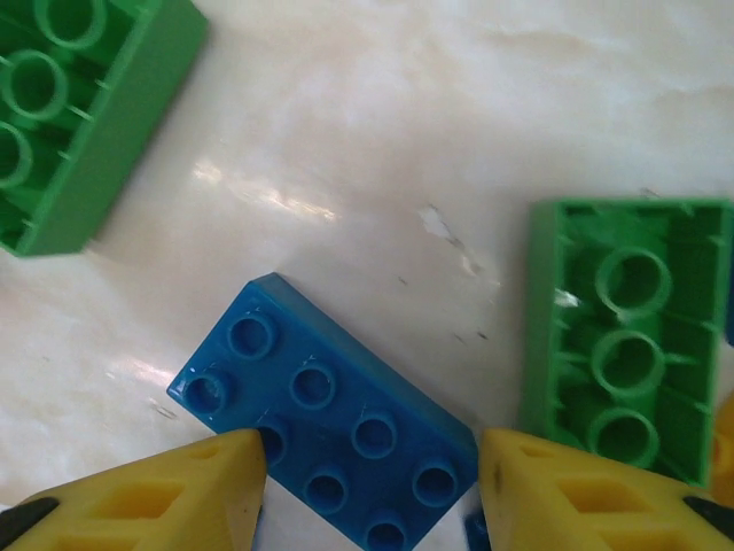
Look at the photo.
Could you tell me how far to the left or right the green brick at x=627, y=274 is from the fingers? Roughly is fine. Answer in a sentence.
It comes to 5 cm right.
How far off is the blue brick at x=360, y=444 from whoever took this picture? Roughly is fine. Answer in a sentence.
It's roughly 9 cm from the lens.
Is the green brick at x=627, y=274 beyond where the jaws end up after a 4 cm advance along their pointing direction? Yes or no?
No.
